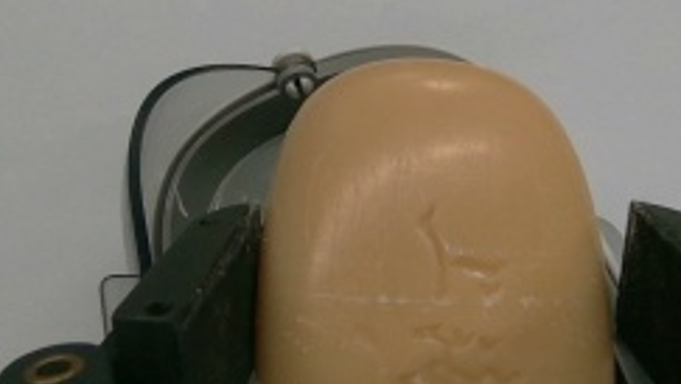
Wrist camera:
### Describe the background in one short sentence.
The background is a plain, light grey surface.

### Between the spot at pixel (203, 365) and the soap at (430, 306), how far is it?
29 mm

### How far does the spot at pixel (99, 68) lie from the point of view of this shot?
207 mm

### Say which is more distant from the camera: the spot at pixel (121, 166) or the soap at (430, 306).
the spot at pixel (121, 166)

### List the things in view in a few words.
Tan soap-like bar, round metal object with a screw, thin black cable, dark gripper jaws.

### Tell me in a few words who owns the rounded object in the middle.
Can't tell from the photo.

